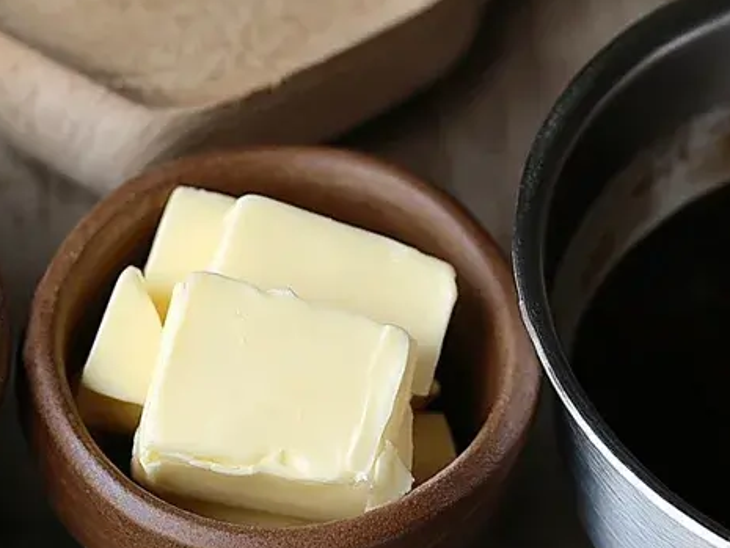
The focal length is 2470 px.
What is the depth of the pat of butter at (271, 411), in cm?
48.5
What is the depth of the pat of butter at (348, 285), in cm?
51.0
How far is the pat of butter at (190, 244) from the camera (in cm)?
51.5
